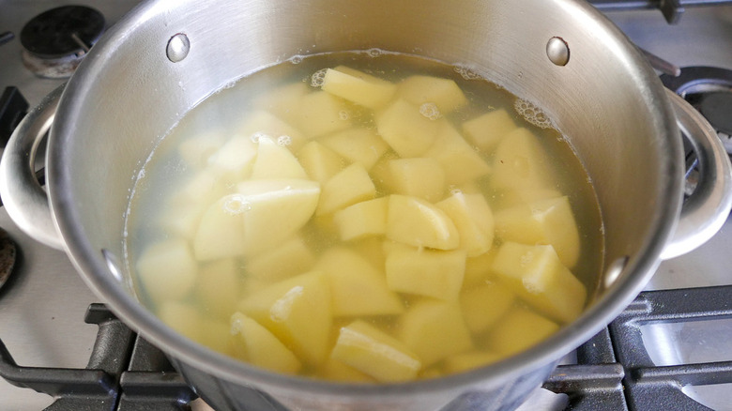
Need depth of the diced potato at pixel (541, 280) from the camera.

15 inches

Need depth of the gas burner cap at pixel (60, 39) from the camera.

18 inches

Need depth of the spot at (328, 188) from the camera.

16 inches

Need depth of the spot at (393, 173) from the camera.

16 inches

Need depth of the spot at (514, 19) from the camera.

17 inches

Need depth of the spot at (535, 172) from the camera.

16 inches

